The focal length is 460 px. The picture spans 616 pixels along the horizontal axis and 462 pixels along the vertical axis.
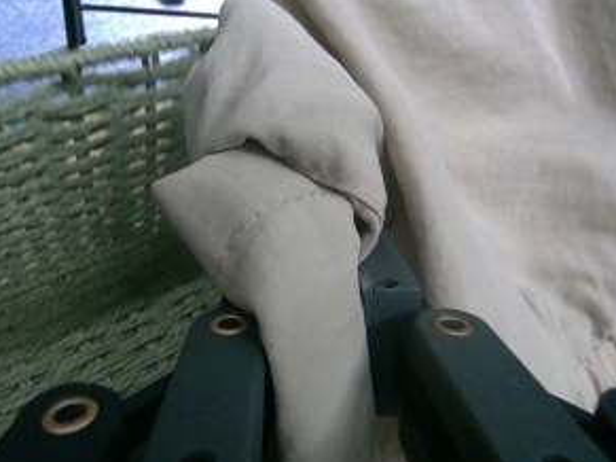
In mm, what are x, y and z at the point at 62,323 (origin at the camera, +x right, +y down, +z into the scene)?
(-114, 43, 204)

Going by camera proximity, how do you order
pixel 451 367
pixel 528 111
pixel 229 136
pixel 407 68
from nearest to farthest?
pixel 451 367, pixel 229 136, pixel 407 68, pixel 528 111

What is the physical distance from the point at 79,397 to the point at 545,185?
15.7 centimetres

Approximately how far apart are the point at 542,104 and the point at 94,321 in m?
0.21

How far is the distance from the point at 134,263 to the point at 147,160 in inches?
2.44

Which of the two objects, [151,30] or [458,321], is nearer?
[458,321]

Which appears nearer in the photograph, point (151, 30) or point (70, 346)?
point (70, 346)

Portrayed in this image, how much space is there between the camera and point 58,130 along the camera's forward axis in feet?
0.52

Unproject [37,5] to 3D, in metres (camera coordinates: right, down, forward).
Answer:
(-0.773, -0.644, 1.253)

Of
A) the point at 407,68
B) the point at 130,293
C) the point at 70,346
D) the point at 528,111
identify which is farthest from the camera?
the point at 130,293

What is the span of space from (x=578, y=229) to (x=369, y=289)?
104 millimetres

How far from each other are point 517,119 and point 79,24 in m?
0.94

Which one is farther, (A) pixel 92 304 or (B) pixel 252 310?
(A) pixel 92 304

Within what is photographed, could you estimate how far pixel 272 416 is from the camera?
69 millimetres

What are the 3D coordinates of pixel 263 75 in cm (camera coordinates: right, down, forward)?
(-0.9, -3.1, 9.1)

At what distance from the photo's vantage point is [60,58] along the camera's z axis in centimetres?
14.2

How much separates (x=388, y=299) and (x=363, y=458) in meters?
0.03

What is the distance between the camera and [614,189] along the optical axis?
16.4 centimetres

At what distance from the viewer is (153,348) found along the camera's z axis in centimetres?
21.1

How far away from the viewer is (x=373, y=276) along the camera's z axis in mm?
88

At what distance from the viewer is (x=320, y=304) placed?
74mm

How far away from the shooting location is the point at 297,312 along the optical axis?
73mm

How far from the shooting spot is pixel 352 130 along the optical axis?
0.289 ft
